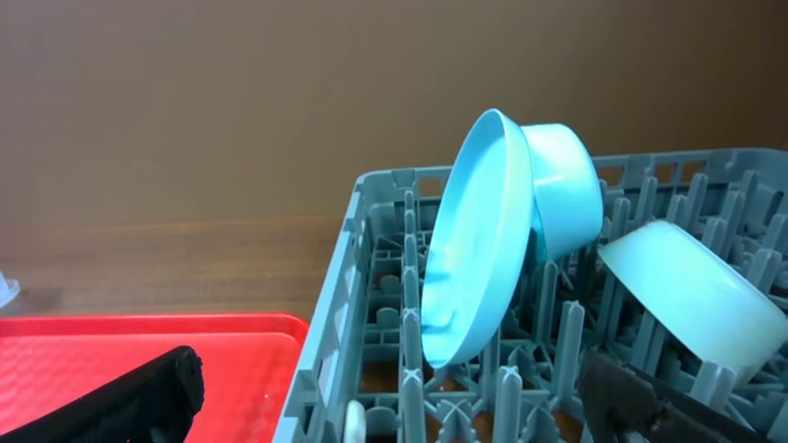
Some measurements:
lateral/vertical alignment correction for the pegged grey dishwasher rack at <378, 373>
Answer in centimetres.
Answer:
1.1 left, 18.4 down
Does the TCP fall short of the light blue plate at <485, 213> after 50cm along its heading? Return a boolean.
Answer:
False
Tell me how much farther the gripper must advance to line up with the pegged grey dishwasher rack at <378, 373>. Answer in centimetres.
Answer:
17.9
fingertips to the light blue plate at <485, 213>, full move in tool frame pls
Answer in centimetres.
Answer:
7.8 right, 6.2 down, 23.4 forward
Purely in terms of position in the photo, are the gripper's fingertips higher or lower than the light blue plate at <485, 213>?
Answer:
Lower
